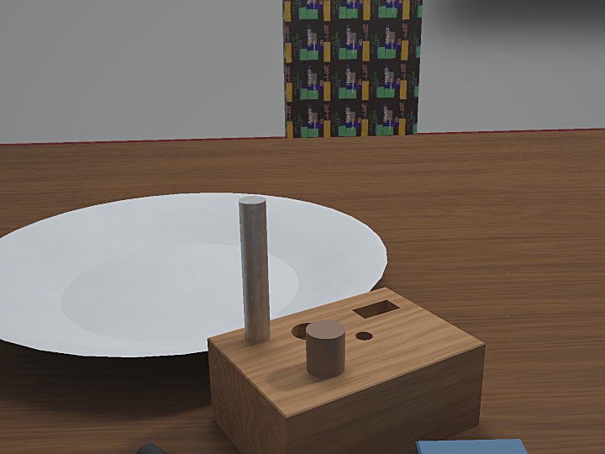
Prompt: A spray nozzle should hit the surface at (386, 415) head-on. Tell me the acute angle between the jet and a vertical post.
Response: 90 degrees

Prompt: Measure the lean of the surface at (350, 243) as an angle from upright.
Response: 63 degrees

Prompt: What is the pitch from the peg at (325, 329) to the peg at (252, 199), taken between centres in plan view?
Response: 34 millimeters

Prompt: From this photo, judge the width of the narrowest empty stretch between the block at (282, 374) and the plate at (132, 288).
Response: 5 millimeters

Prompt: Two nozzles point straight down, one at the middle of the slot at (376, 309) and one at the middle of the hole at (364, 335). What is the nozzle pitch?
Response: 24 millimeters

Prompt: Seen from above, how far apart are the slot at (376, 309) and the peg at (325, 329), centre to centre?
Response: 51 millimeters

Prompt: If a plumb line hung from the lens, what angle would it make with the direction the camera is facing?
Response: 71 degrees

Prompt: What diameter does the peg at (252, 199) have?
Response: 10 millimeters

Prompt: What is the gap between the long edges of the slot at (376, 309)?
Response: 9 millimeters

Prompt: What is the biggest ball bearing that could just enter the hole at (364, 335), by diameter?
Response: 7 millimeters

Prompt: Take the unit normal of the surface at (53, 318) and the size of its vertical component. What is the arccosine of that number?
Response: 19 degrees

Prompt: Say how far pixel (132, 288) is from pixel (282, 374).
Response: 174 millimeters

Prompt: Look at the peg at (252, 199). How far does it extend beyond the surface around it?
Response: 55 millimeters

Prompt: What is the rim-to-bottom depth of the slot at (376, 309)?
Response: 6 millimeters

